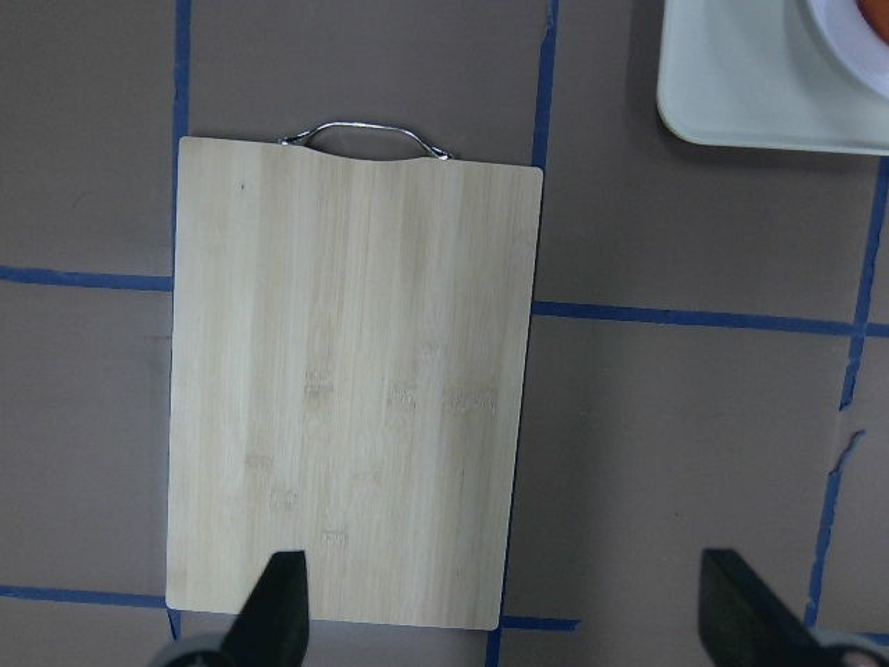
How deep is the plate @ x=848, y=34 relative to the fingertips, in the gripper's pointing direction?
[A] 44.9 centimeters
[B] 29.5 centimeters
B
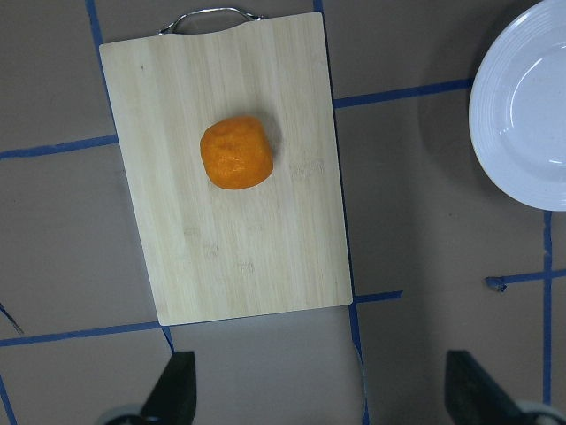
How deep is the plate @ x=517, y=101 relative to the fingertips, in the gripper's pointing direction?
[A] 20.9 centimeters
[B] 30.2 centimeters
B
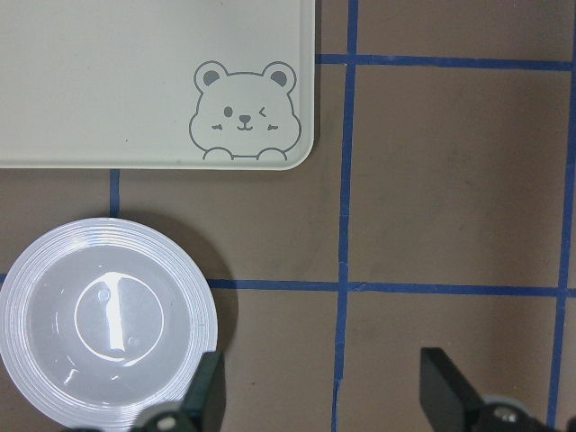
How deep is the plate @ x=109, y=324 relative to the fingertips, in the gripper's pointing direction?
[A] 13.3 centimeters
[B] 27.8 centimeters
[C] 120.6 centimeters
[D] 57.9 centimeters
B
